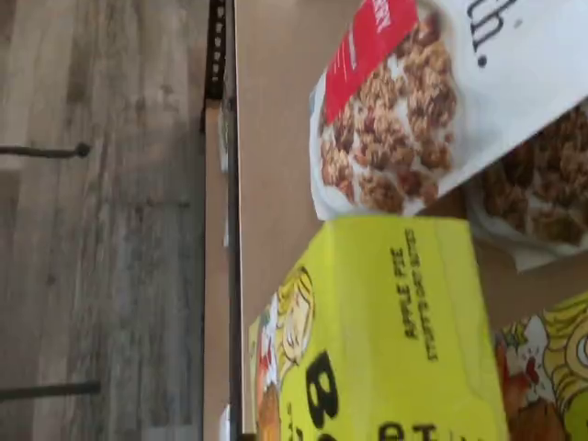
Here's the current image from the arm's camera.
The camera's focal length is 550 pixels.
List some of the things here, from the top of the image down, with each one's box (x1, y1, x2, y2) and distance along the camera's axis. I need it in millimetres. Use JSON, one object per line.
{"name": "white granola bag", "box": [310, 0, 588, 220], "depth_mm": 248}
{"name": "white granola bag", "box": [466, 101, 588, 270], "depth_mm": 312}
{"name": "yellow snack box", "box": [248, 216, 507, 441], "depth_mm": 159}
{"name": "yellow snack box", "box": [496, 293, 588, 441], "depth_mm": 258}

